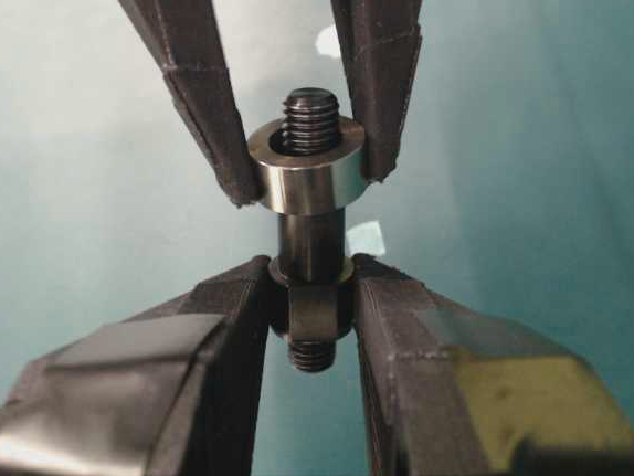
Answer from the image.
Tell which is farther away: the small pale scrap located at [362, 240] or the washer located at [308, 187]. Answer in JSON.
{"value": "small pale scrap"}
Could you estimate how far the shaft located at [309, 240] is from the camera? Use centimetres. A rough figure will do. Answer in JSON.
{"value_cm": 14}
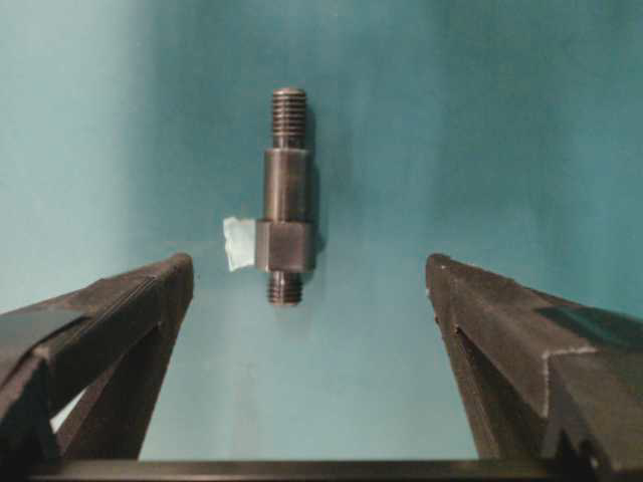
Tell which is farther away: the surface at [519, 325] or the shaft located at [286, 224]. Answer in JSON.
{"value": "shaft located at [286, 224]"}
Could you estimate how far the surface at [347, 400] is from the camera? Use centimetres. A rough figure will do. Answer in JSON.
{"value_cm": 22}
